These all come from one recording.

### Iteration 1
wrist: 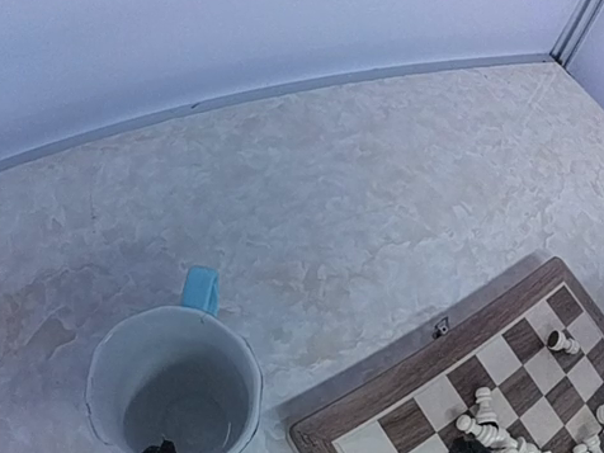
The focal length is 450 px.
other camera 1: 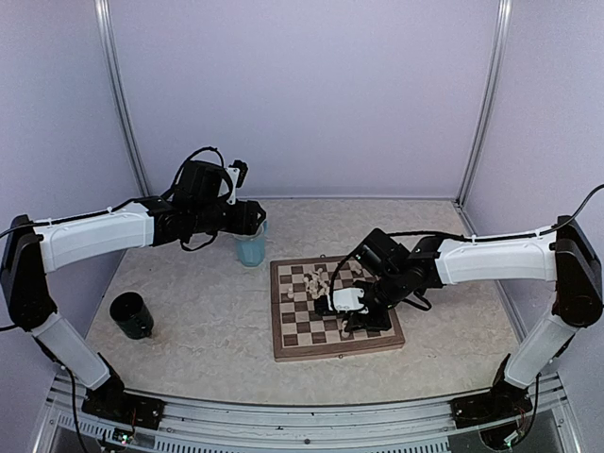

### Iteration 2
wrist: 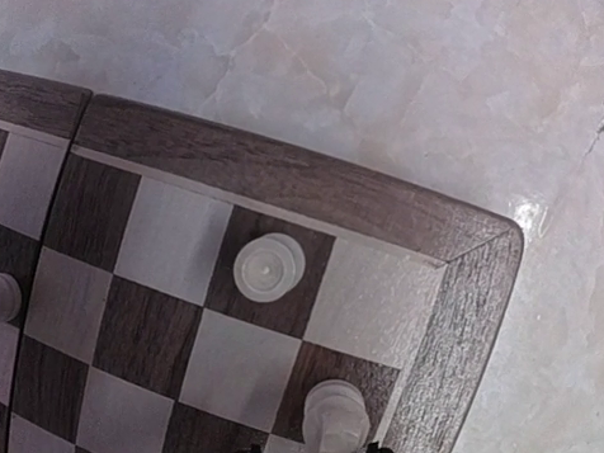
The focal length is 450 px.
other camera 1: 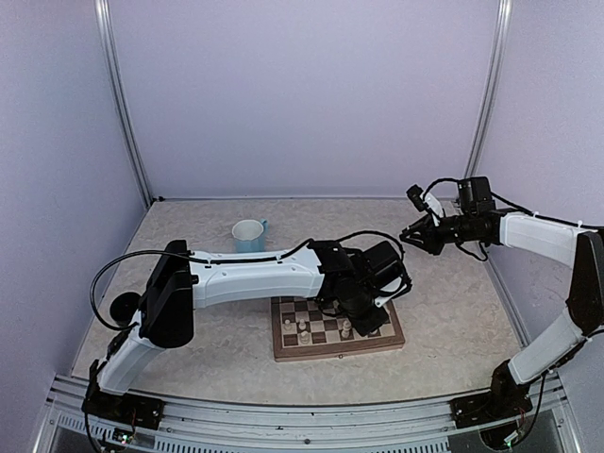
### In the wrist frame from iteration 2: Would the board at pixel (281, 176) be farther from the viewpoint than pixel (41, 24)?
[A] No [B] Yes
A

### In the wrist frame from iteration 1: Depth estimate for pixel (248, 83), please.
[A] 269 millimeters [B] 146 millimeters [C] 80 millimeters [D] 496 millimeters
D

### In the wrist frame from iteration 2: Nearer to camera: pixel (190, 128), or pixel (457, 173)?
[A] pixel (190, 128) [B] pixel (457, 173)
A

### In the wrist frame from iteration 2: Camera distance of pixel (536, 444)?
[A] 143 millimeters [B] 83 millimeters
A

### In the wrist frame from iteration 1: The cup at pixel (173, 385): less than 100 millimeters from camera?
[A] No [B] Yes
A

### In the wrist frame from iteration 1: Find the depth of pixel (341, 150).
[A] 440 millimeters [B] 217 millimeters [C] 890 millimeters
A

